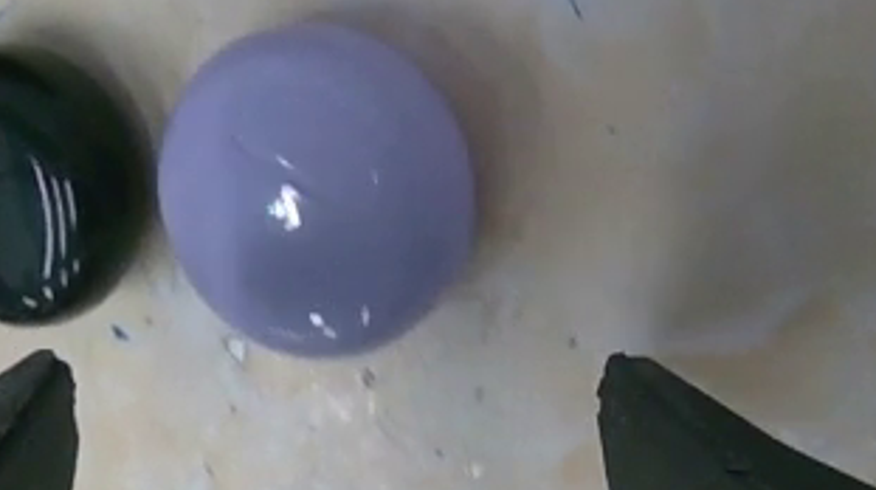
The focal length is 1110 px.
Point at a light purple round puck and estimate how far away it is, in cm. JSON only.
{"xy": [316, 187], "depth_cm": 14.9}
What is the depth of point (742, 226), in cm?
14.6
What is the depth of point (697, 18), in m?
0.142
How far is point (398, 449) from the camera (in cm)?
18.0
